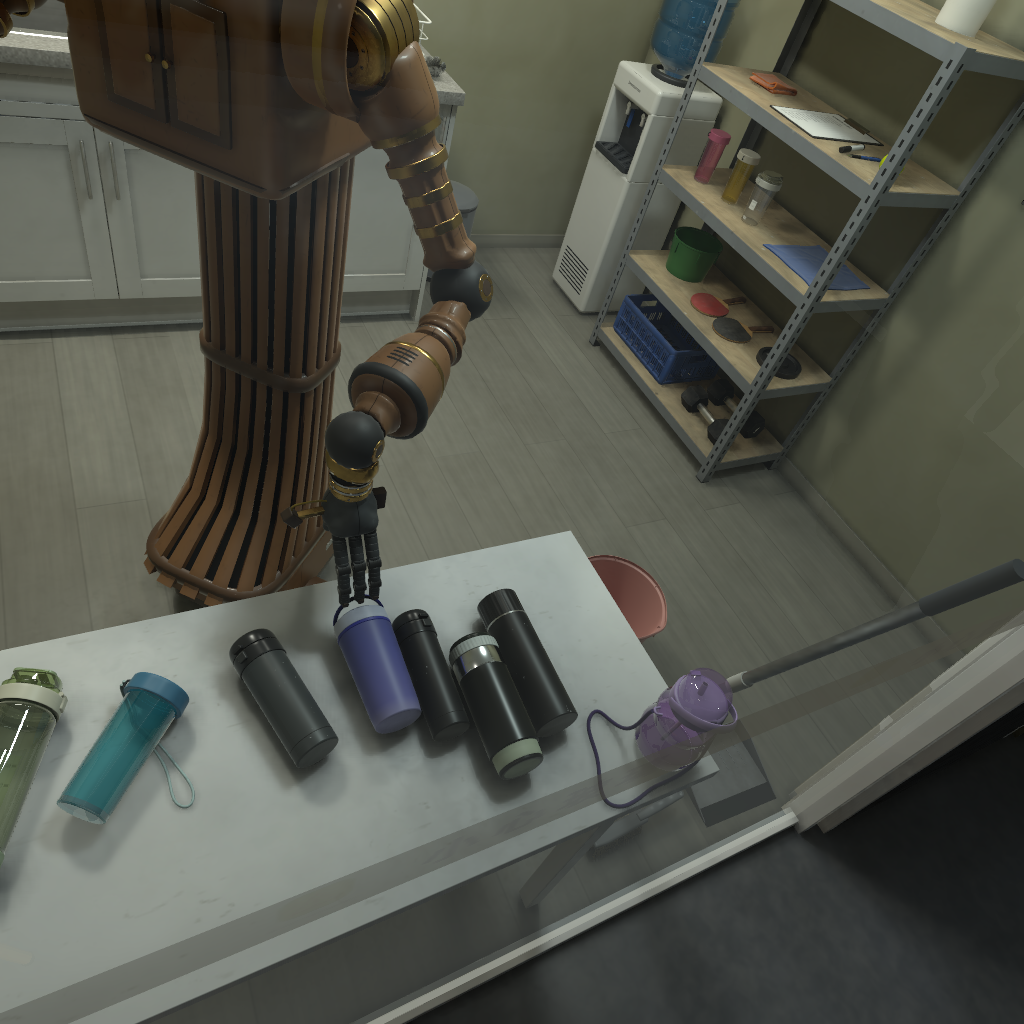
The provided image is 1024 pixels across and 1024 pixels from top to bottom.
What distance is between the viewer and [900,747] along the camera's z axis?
1619 millimetres

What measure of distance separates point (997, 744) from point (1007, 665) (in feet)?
3.86

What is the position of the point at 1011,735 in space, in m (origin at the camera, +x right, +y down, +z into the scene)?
(1.585, 0.709, 2.347)

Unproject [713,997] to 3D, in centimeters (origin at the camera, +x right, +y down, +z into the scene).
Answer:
(44.1, 106.3, 162.0)

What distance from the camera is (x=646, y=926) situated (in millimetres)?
1685

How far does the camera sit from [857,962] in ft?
5.73

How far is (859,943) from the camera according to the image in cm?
177.9

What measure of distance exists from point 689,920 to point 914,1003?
556mm

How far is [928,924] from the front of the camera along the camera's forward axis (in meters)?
1.85

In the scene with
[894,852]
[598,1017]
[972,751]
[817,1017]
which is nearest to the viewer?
[598,1017]

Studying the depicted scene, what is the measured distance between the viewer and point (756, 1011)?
1.62 metres

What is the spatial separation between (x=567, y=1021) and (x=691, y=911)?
0.39 metres

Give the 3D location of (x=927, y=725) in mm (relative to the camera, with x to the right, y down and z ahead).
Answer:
(873, 448, 1553)

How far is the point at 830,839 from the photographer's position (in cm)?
194.6

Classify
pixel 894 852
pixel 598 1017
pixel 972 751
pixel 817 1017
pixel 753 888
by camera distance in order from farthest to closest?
pixel 972 751
pixel 894 852
pixel 753 888
pixel 817 1017
pixel 598 1017

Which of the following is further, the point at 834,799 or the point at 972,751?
the point at 972,751

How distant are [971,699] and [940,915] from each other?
79.9cm

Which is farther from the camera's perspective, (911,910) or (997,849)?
(997,849)

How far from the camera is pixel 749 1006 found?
1.62 metres

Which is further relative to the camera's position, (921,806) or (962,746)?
(921,806)

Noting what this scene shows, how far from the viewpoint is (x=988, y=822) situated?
2104mm

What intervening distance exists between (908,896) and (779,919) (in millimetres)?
393

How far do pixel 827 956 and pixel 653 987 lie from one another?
0.46 metres
